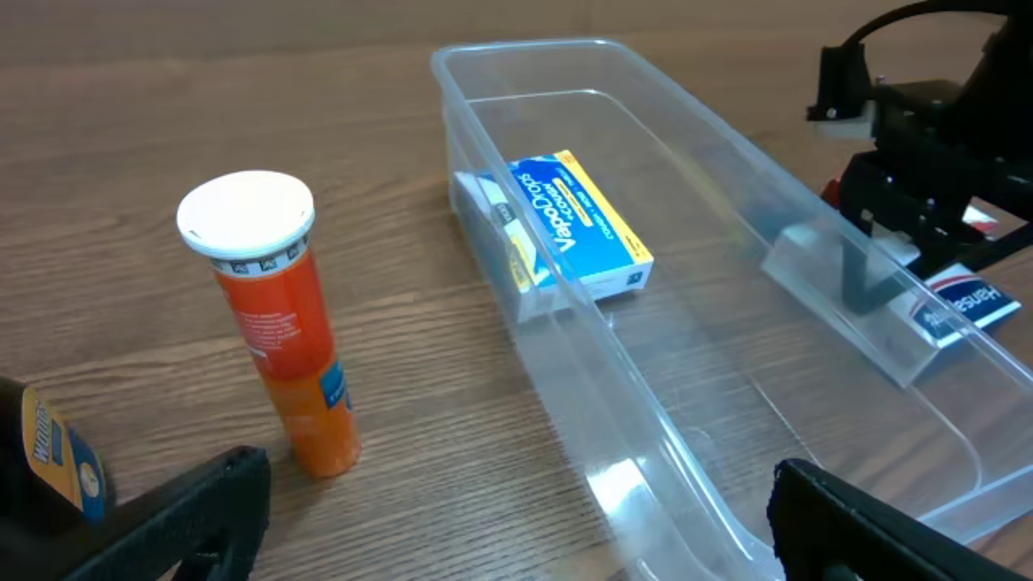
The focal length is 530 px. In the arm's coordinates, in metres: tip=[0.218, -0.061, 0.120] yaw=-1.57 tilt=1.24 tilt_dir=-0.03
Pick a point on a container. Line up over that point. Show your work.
Container: pixel (707, 376)
Going straight down, the gripper lands: below the image
Error right in the image ≈ 0.114 m
Error up in the image ≈ 0.123 m
Image right, in the arm's axes = (cos(yaw), sin(yaw)) = (cos(-1.57), sin(-1.57)) = (0.001, -1.000)
Image up, in the arm's axes = (-sin(yaw), cos(yaw)) = (1.000, 0.001)
Move = error right × image right + error up × image up = 0.114 × (0.001, -1.000) + 0.123 × (1.000, 0.001) = (0.123, -0.114) m
Goal = tip + move = (0.218, -0.061) + (0.123, -0.114) = (0.341, -0.175) m
Length of the move = √(0.123² + (-0.114)²) = 0.168 m
Already lined up (within 0.02 m)? 0.168 ≥ 0.02, so no
